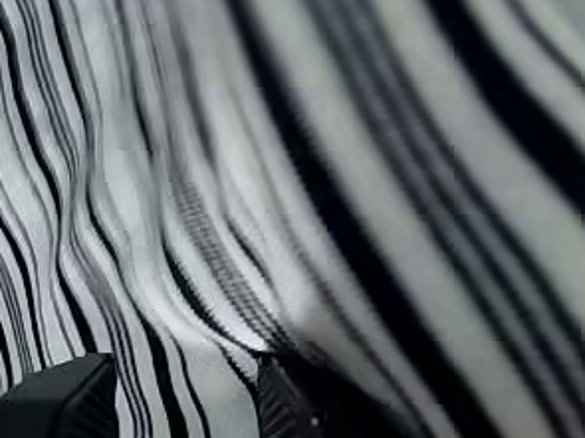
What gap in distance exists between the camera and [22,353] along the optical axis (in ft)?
0.441

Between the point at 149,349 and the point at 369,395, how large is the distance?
0.046 m

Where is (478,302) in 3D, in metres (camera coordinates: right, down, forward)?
(0.022, 0.010, 0.074)

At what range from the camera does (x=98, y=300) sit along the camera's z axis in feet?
0.377

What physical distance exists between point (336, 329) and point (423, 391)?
14 mm

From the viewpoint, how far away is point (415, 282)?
7.8 centimetres

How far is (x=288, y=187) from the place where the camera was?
0.295 ft

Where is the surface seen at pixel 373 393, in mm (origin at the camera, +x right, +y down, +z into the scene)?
(11, 22, 77)

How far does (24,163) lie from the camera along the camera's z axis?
145 mm

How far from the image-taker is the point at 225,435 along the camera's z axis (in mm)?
95

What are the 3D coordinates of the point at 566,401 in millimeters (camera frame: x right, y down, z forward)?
(30, 20, 68)

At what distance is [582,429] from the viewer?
0.067 metres

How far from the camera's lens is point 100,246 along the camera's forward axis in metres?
0.116

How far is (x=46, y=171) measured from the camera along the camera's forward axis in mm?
137
